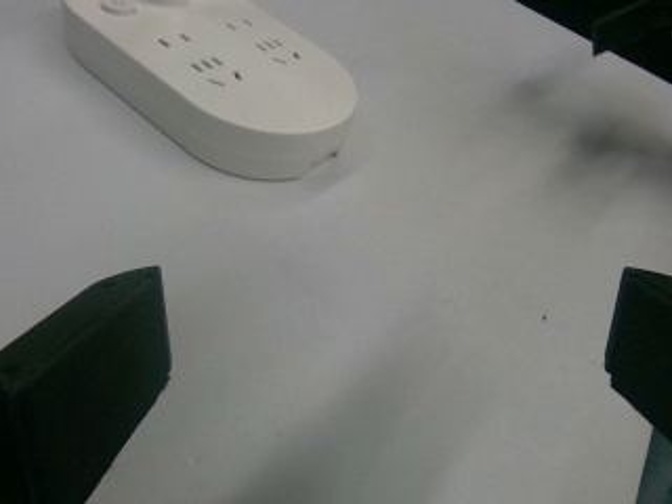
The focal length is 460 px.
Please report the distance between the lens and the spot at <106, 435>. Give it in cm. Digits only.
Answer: 6.9
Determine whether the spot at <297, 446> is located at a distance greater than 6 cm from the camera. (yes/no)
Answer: Yes
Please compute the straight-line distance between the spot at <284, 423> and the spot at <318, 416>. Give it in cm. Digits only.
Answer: 1.2
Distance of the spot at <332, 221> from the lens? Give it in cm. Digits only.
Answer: 22.2
